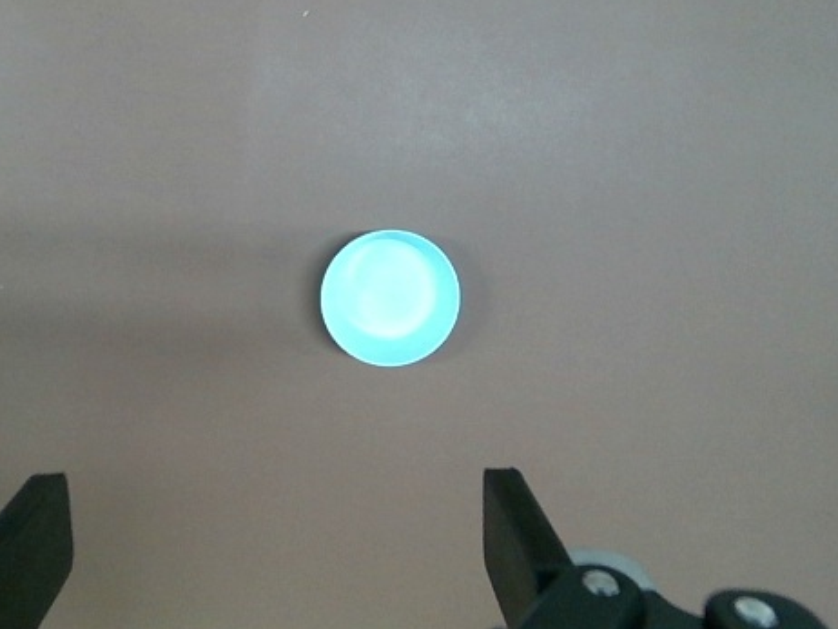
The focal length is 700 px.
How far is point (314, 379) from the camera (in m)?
0.653
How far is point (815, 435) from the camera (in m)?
0.651
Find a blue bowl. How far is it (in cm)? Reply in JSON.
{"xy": [389, 296], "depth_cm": 63.3}
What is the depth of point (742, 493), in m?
0.657
